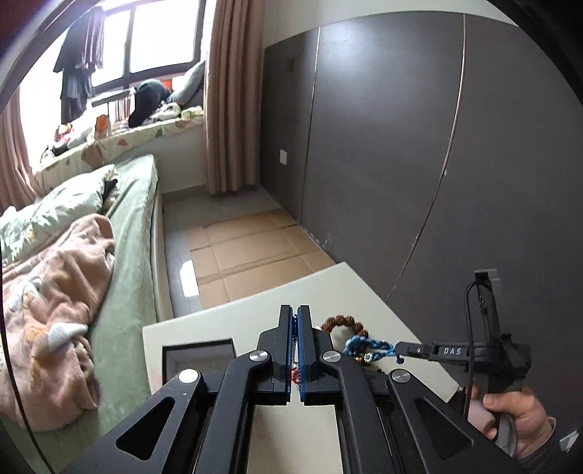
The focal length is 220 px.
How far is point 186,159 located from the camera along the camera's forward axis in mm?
1438

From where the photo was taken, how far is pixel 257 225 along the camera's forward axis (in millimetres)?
1391

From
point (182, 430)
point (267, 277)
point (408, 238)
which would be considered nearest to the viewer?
point (182, 430)

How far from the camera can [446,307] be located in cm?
60.9

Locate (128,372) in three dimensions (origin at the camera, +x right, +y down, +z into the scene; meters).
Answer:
(-0.269, 0.194, 0.253)

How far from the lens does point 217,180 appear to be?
153.5 centimetres

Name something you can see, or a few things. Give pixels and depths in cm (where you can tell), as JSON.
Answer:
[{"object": "white table", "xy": [328, 288], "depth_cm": 43.3}, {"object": "pink blanket", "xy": [55, 310]}]

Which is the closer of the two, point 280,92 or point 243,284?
point 243,284

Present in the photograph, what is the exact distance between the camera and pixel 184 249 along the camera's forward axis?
1176mm

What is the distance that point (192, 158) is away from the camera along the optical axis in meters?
1.454

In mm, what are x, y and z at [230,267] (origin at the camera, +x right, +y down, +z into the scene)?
(-318, 69, 1094)

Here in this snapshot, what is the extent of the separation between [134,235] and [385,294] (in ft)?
3.100

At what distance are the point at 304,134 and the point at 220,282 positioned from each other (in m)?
0.873

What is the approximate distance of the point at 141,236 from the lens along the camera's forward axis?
57.4 cm

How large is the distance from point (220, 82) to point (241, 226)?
3.264 feet

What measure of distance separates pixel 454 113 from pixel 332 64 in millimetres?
610

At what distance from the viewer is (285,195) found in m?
1.480

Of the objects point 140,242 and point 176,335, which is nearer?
point 176,335
